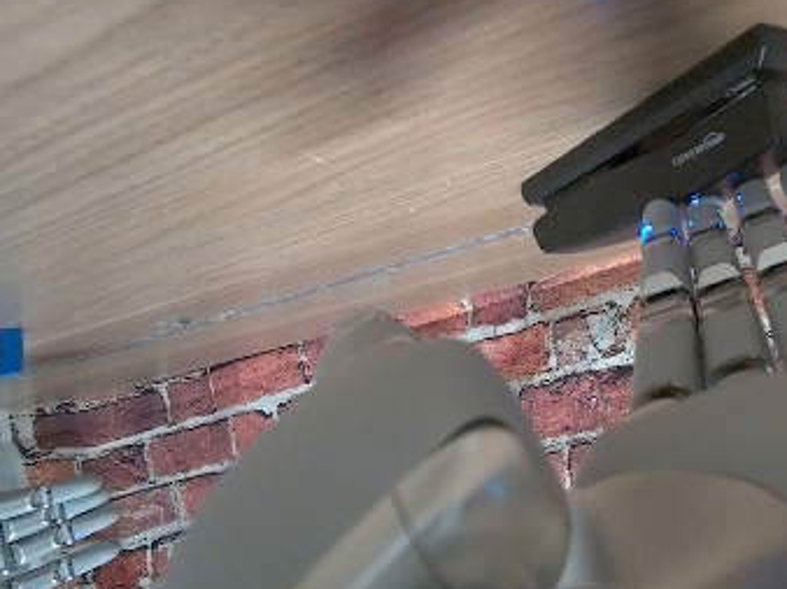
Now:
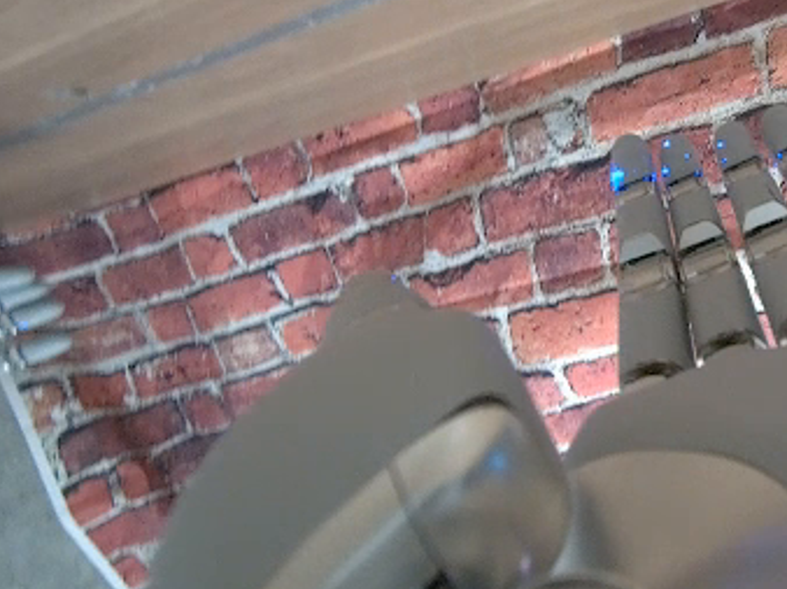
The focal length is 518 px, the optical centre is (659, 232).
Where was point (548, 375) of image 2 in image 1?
out of view
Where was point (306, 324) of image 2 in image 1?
hidden
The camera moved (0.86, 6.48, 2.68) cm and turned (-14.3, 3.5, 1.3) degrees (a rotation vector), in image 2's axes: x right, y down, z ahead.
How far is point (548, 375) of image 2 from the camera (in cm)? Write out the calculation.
In image 1: out of view, so can't triangulate
Estimated depth ≈ 60.3 cm
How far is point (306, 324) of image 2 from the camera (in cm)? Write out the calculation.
In image 1: hidden, so can't triangulate
Estimated depth ≈ 74.1 cm
